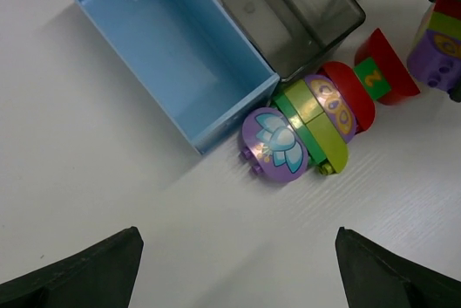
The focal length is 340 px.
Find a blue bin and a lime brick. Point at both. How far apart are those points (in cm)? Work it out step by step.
Blue bin: at (171, 31), depth ≈ 29.0 cm
Lime brick: at (285, 106), depth ≈ 26.9 cm
Difference across the image ≈ 11.8 cm
Depth difference = 29.0 − 26.9 = 2.1 cm
Distance = √(difference across the image² + depth difference²) = √(11.8² + 2.1²) = 12.0 cm
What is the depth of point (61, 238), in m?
0.286
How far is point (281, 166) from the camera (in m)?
0.268
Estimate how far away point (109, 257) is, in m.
0.118
